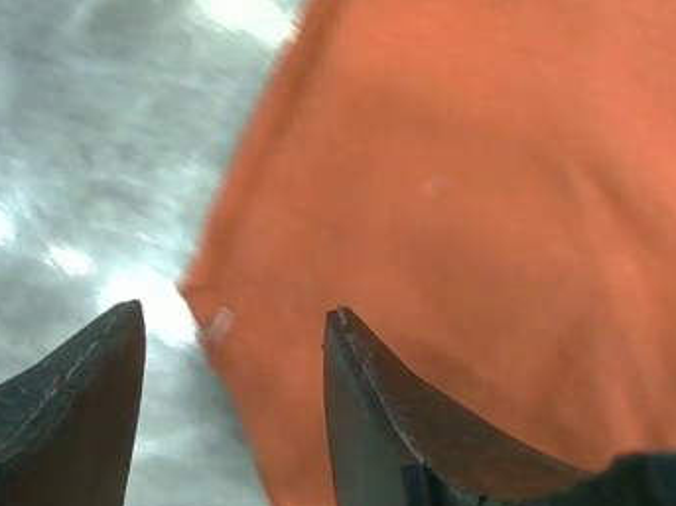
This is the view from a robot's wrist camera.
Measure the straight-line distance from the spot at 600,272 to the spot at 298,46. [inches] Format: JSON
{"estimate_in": 3.6}
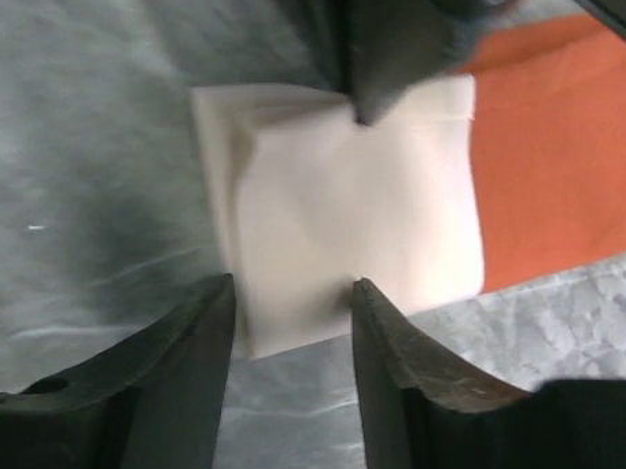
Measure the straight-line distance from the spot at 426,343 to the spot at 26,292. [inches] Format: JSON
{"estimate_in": 3.9}
